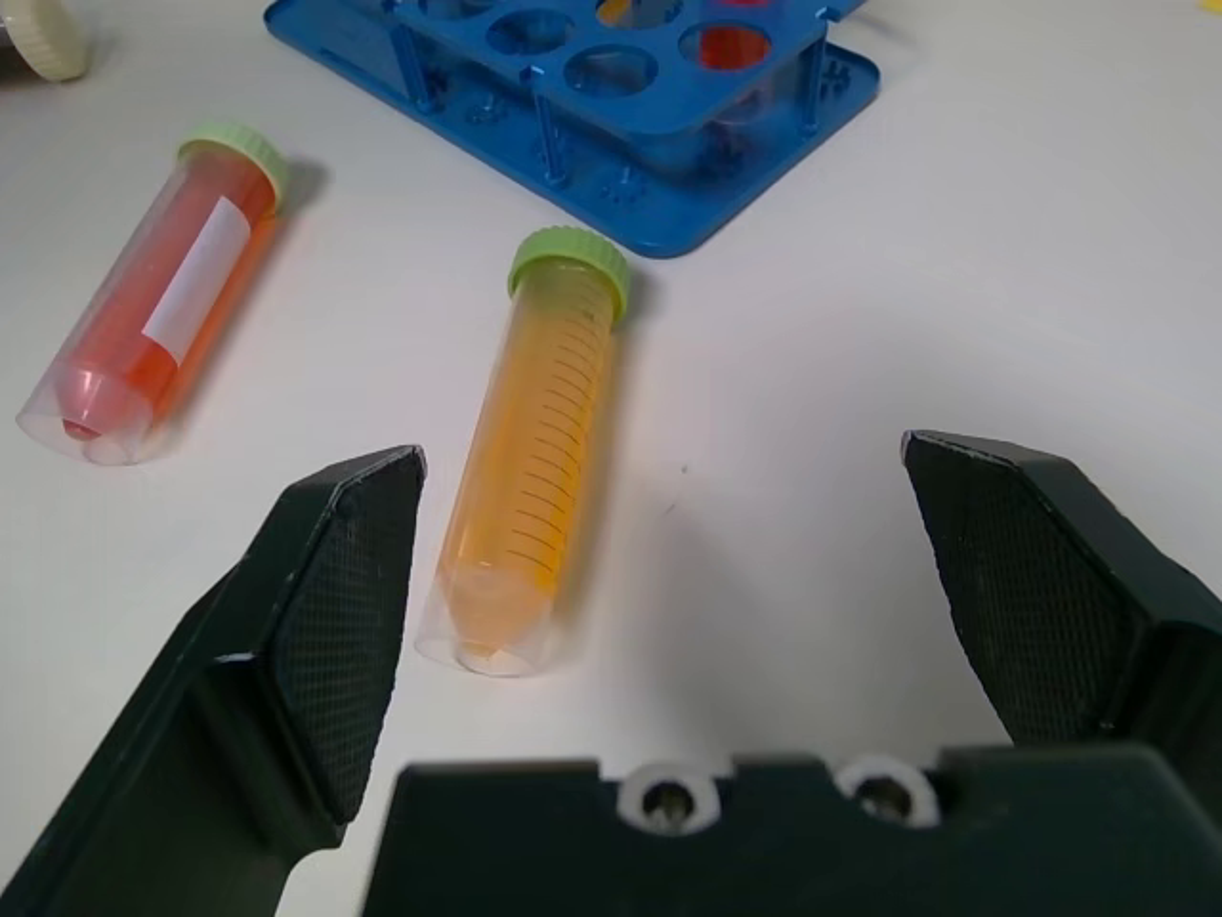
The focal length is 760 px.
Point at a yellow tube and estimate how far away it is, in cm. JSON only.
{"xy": [531, 457], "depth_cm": 17.3}
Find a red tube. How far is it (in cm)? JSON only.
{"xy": [165, 291], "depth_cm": 21.6}
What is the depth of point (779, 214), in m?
0.240
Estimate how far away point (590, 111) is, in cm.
21.3
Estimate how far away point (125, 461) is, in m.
0.205
